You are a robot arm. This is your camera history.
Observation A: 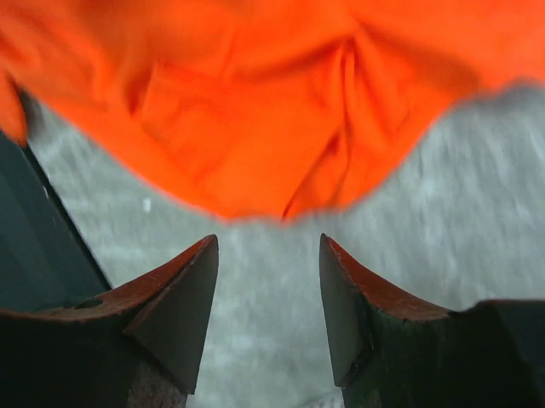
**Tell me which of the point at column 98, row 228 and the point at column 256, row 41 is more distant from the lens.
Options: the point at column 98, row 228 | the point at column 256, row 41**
the point at column 98, row 228

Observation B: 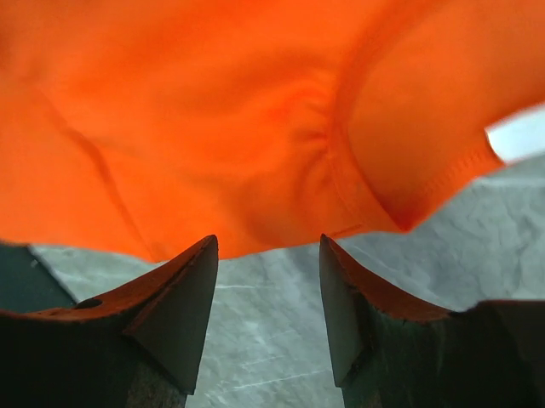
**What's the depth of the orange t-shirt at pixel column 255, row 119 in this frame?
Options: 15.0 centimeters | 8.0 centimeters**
15.0 centimeters

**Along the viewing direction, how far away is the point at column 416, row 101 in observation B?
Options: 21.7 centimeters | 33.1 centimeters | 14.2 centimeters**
14.2 centimeters

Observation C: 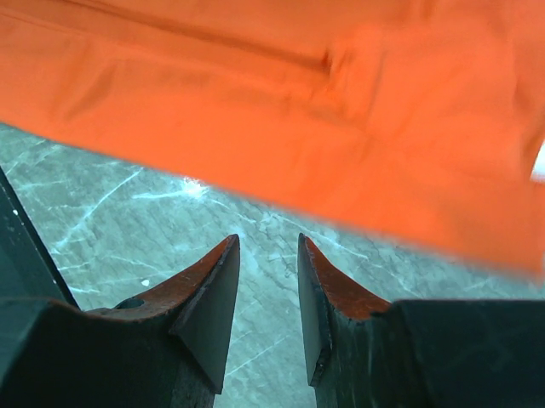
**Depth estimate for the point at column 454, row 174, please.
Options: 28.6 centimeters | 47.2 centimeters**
28.6 centimeters

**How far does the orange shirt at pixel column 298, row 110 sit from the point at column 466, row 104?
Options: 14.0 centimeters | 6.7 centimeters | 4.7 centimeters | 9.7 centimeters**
14.0 centimeters

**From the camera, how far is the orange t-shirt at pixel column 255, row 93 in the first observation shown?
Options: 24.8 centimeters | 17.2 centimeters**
24.8 centimeters

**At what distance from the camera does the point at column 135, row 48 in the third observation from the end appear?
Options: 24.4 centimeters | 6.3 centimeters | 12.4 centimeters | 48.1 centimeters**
24.4 centimeters

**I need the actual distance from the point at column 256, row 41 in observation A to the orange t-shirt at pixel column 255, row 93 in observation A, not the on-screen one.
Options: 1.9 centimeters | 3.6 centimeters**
3.6 centimeters

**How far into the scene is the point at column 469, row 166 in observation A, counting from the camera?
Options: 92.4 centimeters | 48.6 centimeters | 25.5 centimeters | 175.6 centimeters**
25.5 centimeters

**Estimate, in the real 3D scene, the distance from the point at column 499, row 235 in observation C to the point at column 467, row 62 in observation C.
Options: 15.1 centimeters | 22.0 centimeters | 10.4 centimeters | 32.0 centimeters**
15.1 centimeters

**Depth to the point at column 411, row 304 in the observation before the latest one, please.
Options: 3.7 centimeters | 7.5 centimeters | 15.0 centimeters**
7.5 centimeters

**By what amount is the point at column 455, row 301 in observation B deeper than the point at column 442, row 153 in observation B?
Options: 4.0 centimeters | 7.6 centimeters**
4.0 centimeters

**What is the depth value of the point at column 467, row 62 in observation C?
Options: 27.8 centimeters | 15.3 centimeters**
27.8 centimeters

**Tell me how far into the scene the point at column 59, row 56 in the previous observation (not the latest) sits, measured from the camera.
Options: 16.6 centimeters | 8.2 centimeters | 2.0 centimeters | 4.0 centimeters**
16.6 centimeters

